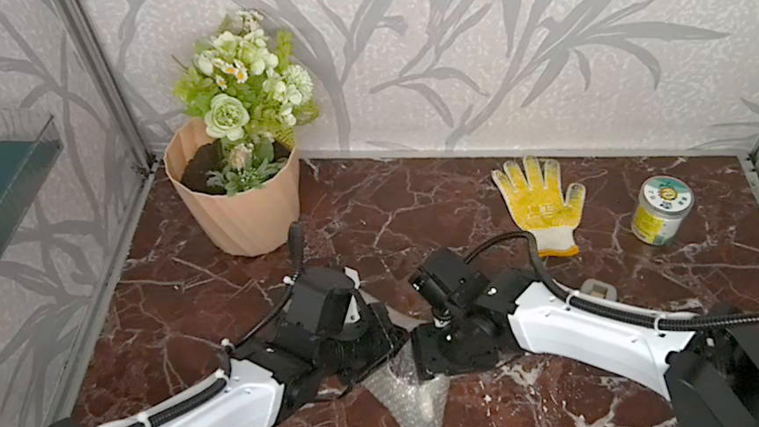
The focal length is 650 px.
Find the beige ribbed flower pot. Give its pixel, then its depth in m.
(257, 223), 0.983 m
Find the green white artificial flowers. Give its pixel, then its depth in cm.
(243, 80), 91.7 cm
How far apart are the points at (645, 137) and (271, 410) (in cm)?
92.1
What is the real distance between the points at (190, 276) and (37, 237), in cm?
22.6
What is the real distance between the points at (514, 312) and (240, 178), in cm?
49.2
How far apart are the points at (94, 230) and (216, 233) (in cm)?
27.0
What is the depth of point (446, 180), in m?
1.199
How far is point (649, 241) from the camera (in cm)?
109.5
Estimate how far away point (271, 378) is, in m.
0.619
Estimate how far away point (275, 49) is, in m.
0.958
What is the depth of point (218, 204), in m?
0.938
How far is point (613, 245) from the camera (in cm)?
110.4
